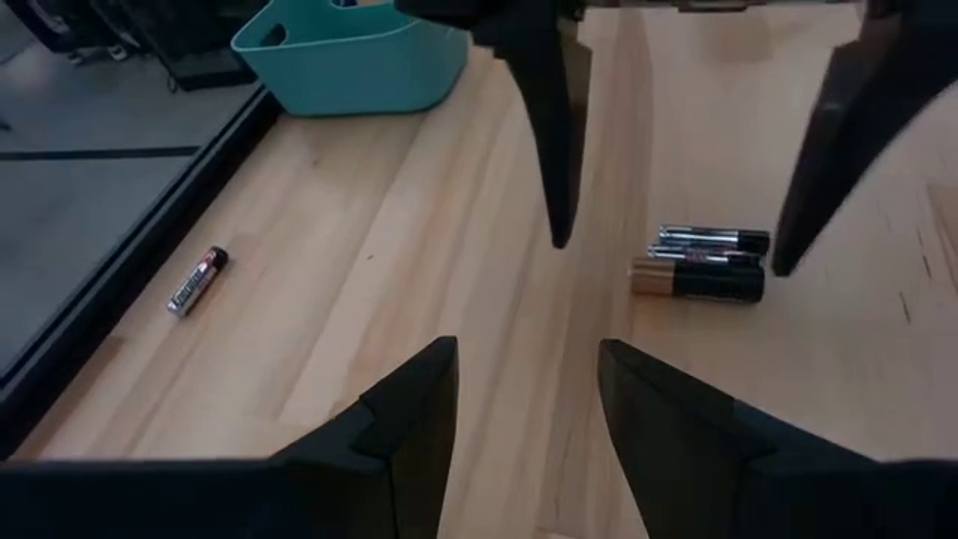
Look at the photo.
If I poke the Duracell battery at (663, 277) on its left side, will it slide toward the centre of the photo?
no
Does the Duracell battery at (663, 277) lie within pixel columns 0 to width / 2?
no
